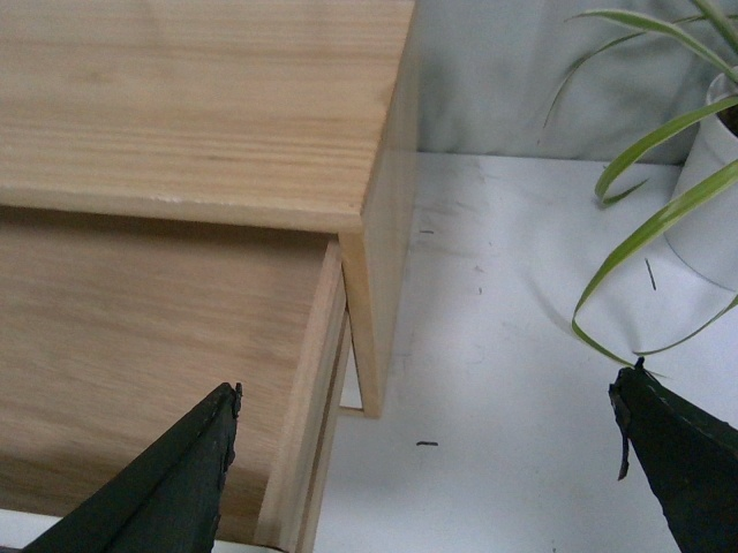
more distant of the surface at column 53, row 75 / the surface at column 345, row 136	The surface at column 53, row 75
depth separation the surface at column 680, row 404 to the surface at column 305, row 484	7.9 cm
excess range of the surface at column 512, row 293 relative to the surface at column 197, row 357	18.1 cm
distance from camera to the surface at column 522, row 485	31.2 cm
